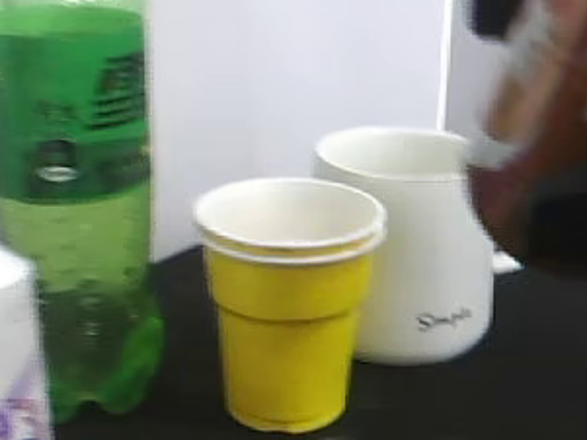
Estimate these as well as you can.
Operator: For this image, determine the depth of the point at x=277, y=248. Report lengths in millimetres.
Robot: Looks like 341mm.
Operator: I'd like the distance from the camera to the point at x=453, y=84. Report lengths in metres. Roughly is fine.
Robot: 0.78m.
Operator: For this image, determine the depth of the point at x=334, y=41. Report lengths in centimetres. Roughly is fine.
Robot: About 63cm from the camera.
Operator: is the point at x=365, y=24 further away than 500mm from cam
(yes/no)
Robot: yes
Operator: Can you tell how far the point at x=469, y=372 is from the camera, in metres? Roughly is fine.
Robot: Roughly 0.42m from the viewpoint.
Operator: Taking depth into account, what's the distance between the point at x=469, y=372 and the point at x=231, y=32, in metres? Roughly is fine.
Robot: About 0.24m.
